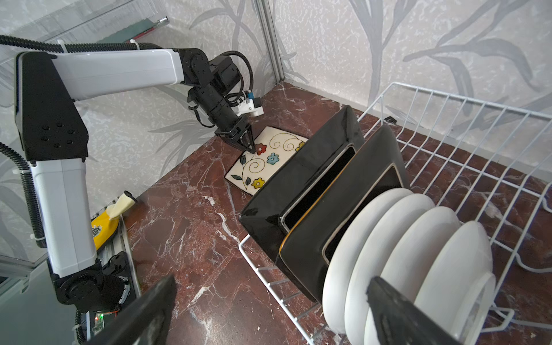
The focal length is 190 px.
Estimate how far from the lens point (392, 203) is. Looks like 217 millimetres.
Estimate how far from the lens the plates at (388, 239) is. Looks like 196 millimetres.
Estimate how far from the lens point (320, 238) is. Looks like 206 millimetres.
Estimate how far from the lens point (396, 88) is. Looks like 485 millimetres.
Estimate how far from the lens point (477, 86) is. Looks like 368 millimetres.
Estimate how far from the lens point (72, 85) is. Looks like 268 millimetres.
